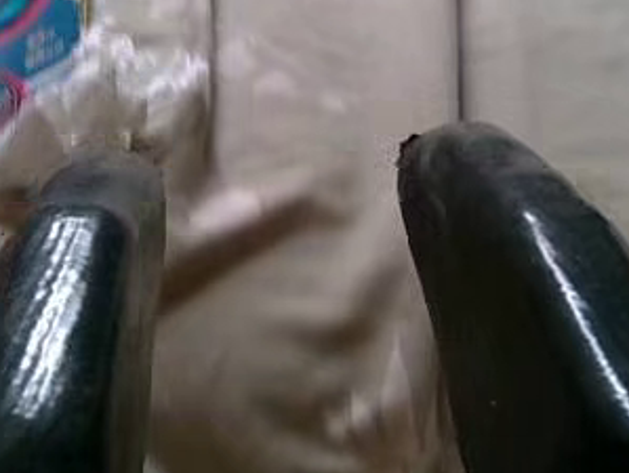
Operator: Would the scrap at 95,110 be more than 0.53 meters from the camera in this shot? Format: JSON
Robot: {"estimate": false}
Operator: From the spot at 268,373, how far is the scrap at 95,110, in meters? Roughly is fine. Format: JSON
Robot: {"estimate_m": 0.10}
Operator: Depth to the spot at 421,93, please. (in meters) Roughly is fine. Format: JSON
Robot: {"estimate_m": 0.33}
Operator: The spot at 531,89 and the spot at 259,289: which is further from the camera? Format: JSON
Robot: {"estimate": "spot at 531,89"}
